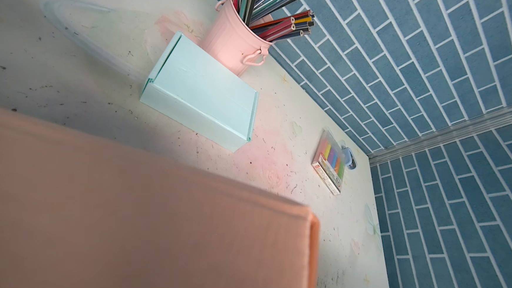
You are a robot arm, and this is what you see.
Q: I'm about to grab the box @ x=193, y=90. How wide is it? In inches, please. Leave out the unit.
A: 4.4
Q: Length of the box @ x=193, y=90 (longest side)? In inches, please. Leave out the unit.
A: 6.1
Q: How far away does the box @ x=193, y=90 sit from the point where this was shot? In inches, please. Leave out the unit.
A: 10.8
